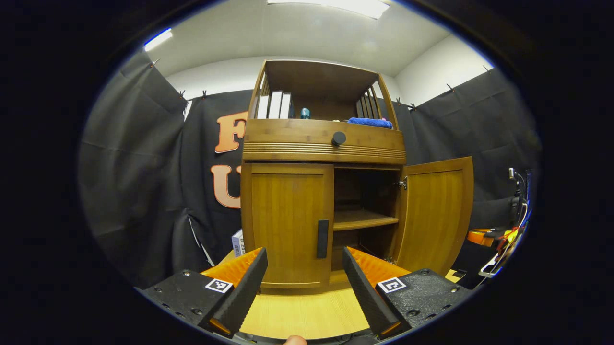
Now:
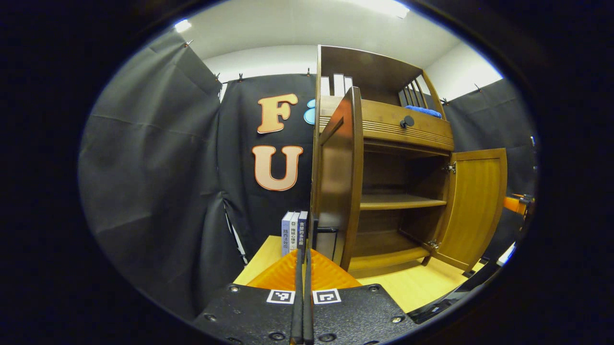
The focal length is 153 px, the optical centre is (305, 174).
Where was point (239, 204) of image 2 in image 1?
[204, 219]
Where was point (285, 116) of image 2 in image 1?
[240, 134]
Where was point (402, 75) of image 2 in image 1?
[357, 84]
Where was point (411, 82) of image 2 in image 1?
[367, 90]
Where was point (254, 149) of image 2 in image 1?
[212, 168]
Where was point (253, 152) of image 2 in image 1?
[211, 171]
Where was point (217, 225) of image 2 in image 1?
[184, 239]
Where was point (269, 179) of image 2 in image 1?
[226, 197]
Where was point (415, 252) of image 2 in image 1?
hidden
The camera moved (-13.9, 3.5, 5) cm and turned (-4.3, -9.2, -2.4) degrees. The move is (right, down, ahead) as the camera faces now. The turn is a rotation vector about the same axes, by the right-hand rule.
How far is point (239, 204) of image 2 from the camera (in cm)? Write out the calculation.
Same point in image 1: (204, 219)
Lens distortion: too large to triangulate
Depth by eye ≈ 92.7 cm
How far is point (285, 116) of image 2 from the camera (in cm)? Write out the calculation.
Same point in image 1: (240, 134)
Lens distortion: too large to triangulate
Depth by eye ≈ 90.8 cm
